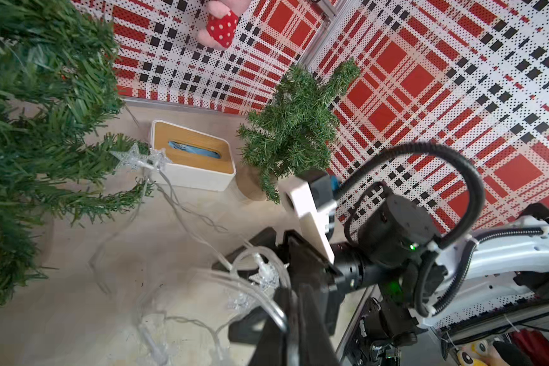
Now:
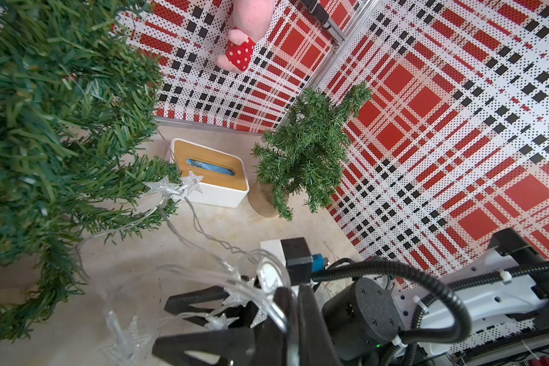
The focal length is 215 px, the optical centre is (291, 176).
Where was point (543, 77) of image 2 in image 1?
[538, 53]
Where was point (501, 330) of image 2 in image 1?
[485, 305]
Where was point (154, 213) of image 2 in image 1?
[125, 195]
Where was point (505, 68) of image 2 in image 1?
[500, 44]
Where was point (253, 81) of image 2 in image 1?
[239, 60]
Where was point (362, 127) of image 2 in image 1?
[354, 109]
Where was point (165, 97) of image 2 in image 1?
[146, 76]
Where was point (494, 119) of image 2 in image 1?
[486, 98]
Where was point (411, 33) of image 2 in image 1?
[405, 7]
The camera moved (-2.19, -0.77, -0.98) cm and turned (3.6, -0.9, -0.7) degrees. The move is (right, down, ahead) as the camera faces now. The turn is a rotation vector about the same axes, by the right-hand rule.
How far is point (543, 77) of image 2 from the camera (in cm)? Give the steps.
Same point in image 1: (538, 53)
Lens distortion: small, but non-square pixels can throw off triangulation
Depth by eye ~ 55.0 cm
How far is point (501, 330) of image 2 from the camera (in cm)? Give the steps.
Same point in image 1: (485, 305)
Lens distortion: small, but non-square pixels can throw off triangulation
Depth by eye ~ 63.0 cm
